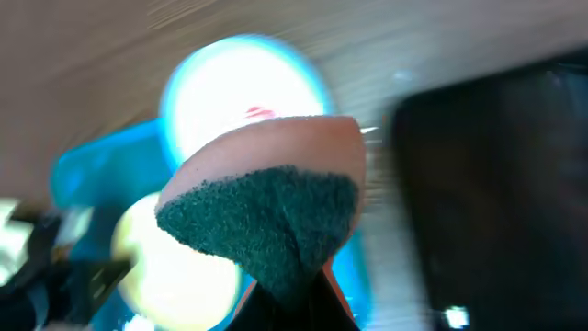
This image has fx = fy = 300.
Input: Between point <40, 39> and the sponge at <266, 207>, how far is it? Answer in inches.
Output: roughly 21.6 in
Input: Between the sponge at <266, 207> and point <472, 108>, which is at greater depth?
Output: point <472, 108>
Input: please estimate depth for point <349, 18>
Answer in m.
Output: roughly 0.311 m
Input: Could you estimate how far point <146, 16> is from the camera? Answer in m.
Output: roughly 0.379 m
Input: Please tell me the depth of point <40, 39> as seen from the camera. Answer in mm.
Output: roughly 433 mm
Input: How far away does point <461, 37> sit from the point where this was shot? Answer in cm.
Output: roughly 28.3 cm
